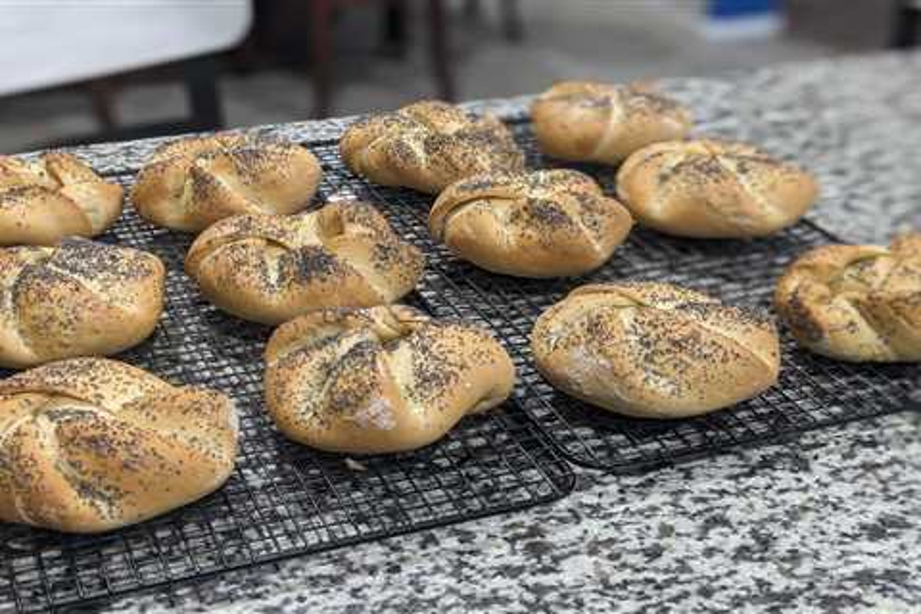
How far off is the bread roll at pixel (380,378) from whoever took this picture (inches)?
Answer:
33.2
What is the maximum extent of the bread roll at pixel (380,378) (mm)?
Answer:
105
